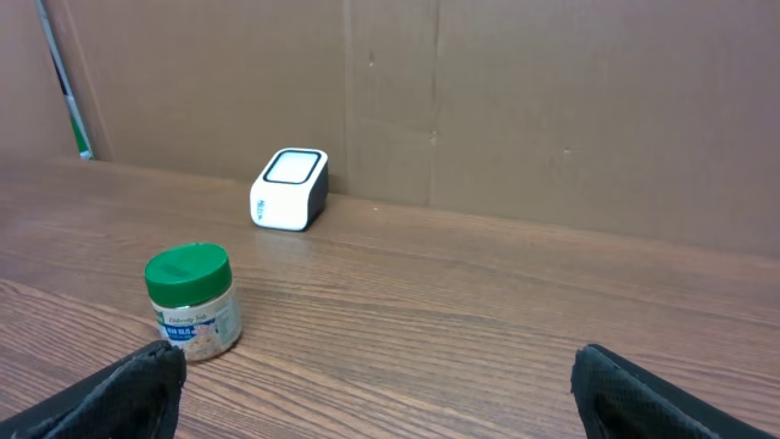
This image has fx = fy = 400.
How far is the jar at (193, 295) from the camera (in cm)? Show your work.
Real size ≈ 9.9 cm
Opposite edges: (181, 247), (209, 358)
Apparent size = √((209 - 181)² + (358 - 247)²) = 114 px
Distance = focal length × real size / apparent size = 400 × 9.9 / 114 = 34.7 cm
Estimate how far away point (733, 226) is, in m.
0.515
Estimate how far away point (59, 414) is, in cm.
6.0
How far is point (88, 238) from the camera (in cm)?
55.0
